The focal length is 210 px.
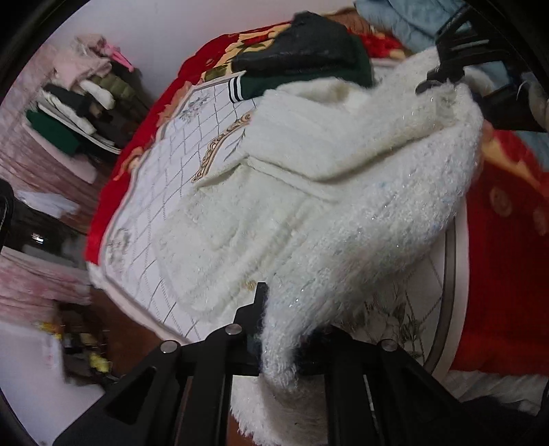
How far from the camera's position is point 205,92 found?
0.63 meters

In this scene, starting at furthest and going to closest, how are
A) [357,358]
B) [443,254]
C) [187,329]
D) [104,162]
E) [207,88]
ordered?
1. [104,162]
2. [207,88]
3. [187,329]
4. [443,254]
5. [357,358]

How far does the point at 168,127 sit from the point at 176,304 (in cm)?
61.8

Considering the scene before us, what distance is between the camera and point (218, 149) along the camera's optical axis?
1.485 feet

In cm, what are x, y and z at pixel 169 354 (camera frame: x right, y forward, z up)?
(-3.9, 6.0, -4.5)

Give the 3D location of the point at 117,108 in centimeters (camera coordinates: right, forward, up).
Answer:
(-140.7, 121.2, 108.9)

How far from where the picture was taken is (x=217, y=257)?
0.32m

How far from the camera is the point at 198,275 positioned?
0.33 m

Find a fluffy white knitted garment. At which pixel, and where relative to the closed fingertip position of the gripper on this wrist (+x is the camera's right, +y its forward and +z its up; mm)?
(326, 192), offset (67, 141, 87)

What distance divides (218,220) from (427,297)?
13.70 inches

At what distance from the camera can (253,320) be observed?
8.8cm

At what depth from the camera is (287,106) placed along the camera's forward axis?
1.012 ft

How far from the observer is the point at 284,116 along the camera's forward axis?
306 mm

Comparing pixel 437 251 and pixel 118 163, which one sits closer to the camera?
pixel 437 251

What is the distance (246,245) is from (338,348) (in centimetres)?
25.1

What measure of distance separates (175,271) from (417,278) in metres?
0.40

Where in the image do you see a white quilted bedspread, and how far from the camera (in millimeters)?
[165, 178], 490 millimeters

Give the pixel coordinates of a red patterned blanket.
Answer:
(504, 254)

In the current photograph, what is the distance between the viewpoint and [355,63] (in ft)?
1.11

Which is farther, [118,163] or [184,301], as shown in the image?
[118,163]
